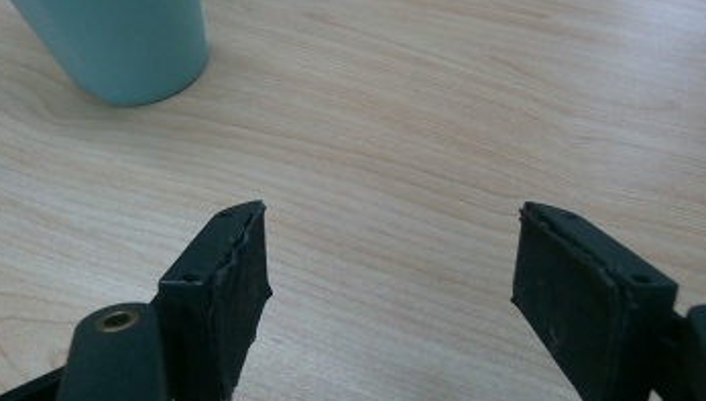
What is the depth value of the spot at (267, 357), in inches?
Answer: Approximately 5.9 inches
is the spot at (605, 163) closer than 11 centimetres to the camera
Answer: No
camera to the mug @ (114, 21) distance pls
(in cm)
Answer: Approximately 18.7 centimetres
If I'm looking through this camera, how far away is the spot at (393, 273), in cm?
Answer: Approximately 16.8 centimetres
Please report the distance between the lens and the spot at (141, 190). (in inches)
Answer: Approximately 7.5 inches
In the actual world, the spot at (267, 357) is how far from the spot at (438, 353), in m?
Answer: Approximately 0.058 metres
